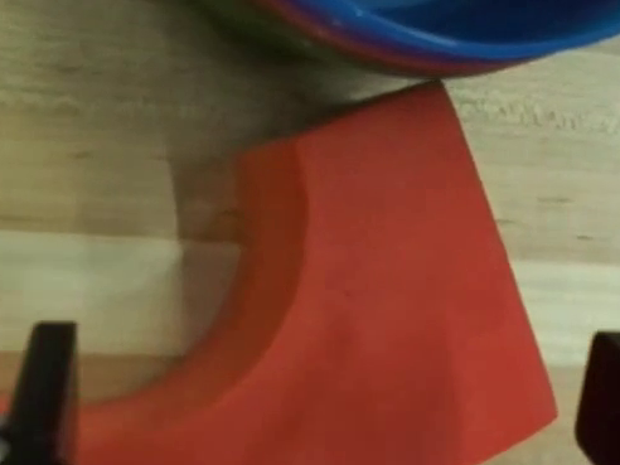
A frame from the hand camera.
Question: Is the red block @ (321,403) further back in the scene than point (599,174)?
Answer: No.

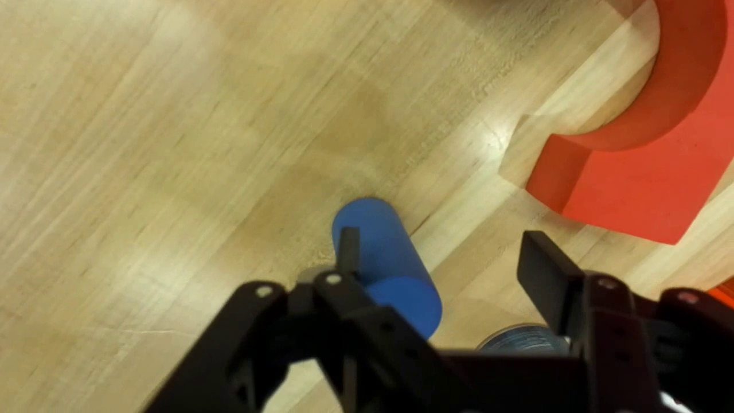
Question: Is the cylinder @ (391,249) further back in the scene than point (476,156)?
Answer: No.

